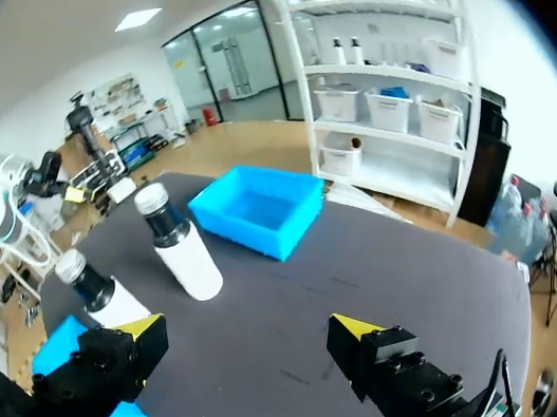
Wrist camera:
- the blue bin at (261,209)/the bottle at (181,249) farther from lens: the blue bin
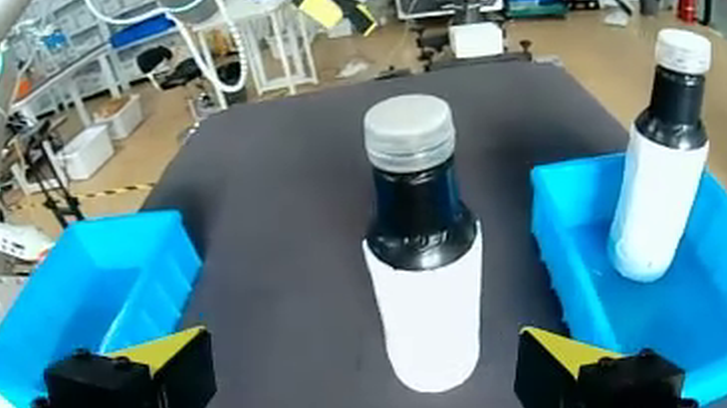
- the bottle at (666,162)/the grey cap at (409,130) farther from lens: the bottle
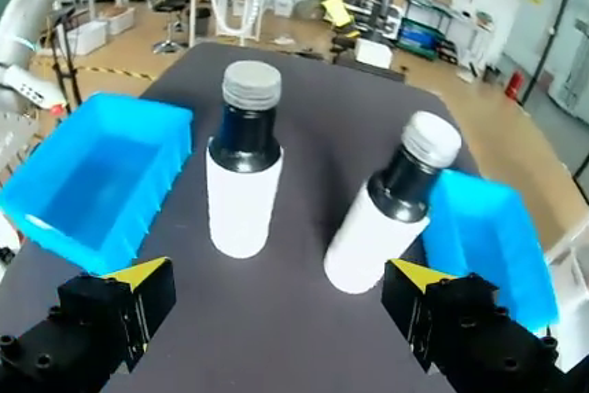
- the bottle at (385,219)/the blue bin at (85,197) farther from lens: the blue bin
